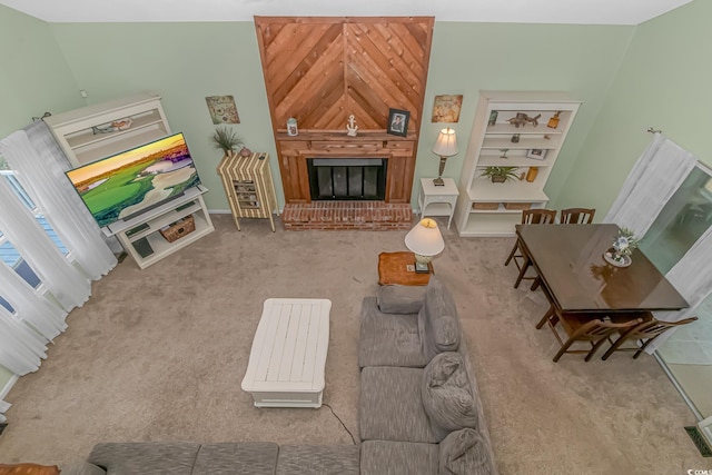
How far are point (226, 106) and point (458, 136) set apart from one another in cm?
332

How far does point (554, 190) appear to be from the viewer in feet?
18.1

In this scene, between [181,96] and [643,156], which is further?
[181,96]

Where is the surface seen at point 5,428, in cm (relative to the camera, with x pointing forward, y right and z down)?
(319, -335, 182)

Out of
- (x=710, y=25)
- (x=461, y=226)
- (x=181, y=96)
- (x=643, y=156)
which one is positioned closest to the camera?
(x=710, y=25)

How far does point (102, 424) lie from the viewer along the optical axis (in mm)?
3236

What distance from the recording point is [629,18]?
12.4ft

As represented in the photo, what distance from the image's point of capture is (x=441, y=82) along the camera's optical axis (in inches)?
173

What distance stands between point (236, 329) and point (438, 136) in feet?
12.2

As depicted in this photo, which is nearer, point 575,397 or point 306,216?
point 575,397

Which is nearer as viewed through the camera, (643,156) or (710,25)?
(710,25)

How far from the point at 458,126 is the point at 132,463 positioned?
16.7 feet

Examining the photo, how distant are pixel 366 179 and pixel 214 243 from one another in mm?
2602

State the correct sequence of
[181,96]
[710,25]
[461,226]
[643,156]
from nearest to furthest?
[710,25], [643,156], [181,96], [461,226]

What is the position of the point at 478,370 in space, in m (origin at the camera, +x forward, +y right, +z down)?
(3.65, 1.34, 1.45)

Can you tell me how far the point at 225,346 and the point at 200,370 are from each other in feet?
1.14

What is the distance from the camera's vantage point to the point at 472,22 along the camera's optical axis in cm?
394

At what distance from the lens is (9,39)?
343cm

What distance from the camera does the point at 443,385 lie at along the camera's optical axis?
264 centimetres

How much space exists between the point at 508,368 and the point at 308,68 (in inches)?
170

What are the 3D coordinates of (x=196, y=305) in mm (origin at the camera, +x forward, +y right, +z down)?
(4324, -2061, 876)

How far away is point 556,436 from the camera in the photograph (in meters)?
3.14

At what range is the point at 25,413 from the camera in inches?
130
